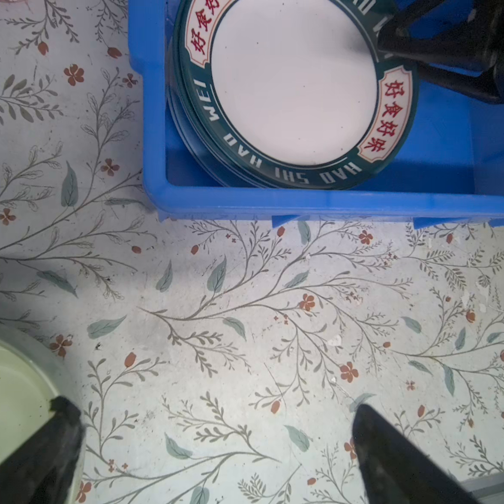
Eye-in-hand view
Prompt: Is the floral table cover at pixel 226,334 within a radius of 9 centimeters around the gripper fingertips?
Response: Nope

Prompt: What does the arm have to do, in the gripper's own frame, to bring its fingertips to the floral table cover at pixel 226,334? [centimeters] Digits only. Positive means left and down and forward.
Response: (-1.4, 8.3, 13.7)

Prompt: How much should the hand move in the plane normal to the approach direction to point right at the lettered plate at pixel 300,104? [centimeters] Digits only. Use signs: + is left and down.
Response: (-7.7, -8.6)

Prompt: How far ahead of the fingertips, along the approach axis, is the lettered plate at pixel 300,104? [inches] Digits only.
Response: 8.3

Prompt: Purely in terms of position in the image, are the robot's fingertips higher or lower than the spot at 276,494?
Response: Higher

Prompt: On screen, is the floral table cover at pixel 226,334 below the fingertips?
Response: Nope

